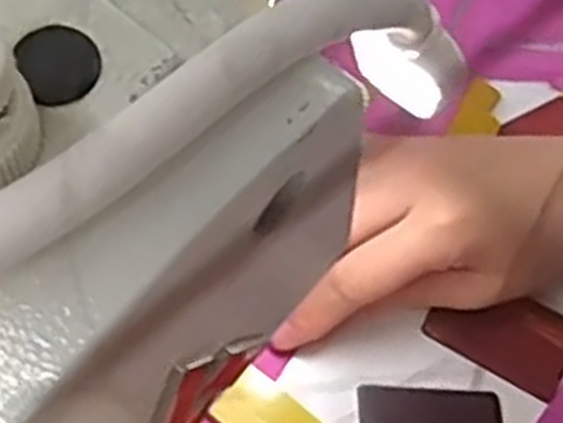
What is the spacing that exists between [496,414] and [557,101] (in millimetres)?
140

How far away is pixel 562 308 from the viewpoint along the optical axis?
405 millimetres

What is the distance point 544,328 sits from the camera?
397 millimetres

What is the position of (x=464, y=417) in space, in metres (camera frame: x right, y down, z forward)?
(0.065, 0.076, 0.379)

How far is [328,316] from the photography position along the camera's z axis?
36.0cm

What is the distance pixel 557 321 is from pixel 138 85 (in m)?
0.307

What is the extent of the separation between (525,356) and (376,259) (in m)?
0.079

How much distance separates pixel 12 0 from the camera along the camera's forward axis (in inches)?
5.00

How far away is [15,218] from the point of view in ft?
0.345

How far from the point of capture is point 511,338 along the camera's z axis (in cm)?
39.4

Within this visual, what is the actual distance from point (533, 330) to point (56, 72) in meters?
0.306

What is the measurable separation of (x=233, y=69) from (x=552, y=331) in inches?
11.95

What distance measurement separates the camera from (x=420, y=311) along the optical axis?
0.389 meters

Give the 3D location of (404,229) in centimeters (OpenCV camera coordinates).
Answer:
(4.2, 0.6, 35.1)

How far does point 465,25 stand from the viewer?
438 mm

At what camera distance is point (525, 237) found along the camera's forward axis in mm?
363

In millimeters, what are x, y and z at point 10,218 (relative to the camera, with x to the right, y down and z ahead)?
(-31, 1, 105)
